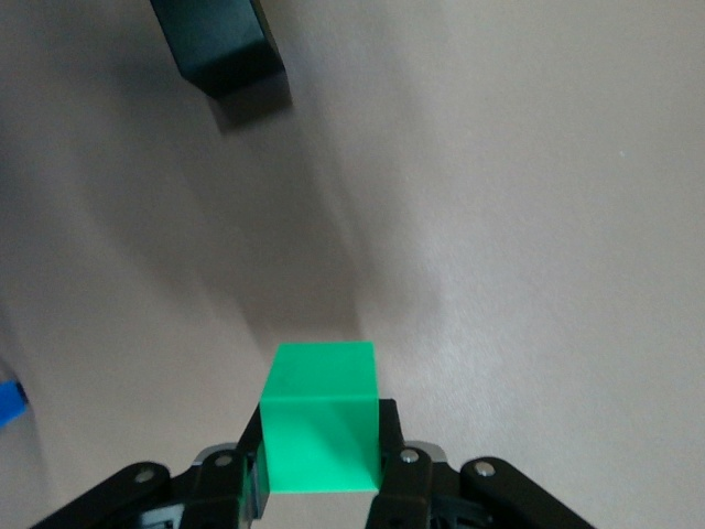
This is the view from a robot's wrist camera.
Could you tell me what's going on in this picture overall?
A black gripper at the bottom edge is holding a bright green block over a plain greyish surface. A dark block-shaped object sits at the top, and a bit of something blue shows at the left edge. Soft shadows stretch across the surface.
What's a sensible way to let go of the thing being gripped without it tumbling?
Lower it to the surface, then open the jaws.
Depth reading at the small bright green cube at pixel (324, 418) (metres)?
From the viewpoint of this photo, the small bright green cube at pixel (324, 418) is 0.12 metres away.
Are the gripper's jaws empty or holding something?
Holding something
